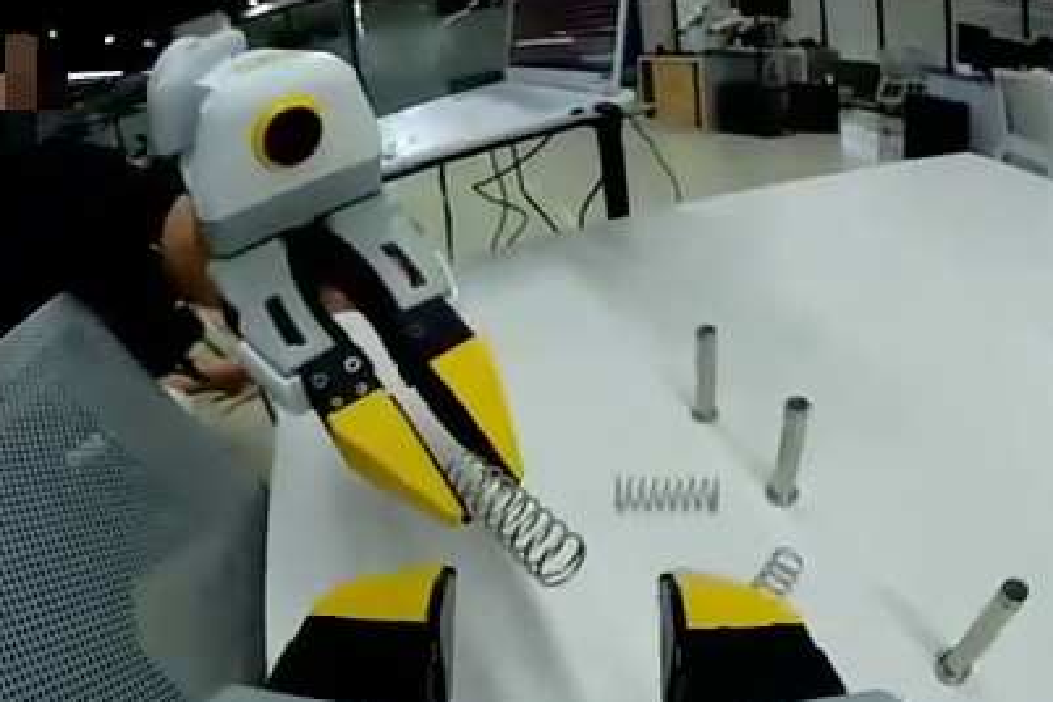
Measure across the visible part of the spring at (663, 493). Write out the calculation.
Actual size ≈ 5.4 cm
Opposite edges: (614, 493), (719, 493)
Apparent size = 719 - 614 = 105 px
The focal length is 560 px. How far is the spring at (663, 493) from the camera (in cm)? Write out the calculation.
Distance from the camera = focal length * actual size / apparent size = 560 * 5.4 / 105 = 28.8 cm
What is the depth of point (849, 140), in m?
4.155
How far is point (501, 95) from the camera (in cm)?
65.9
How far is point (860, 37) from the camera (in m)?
4.566
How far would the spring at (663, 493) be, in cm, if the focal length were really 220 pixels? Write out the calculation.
Distance from the camera = focal length * actual size / apparent size = 220 * 5.4 / 105 = 11.3 cm
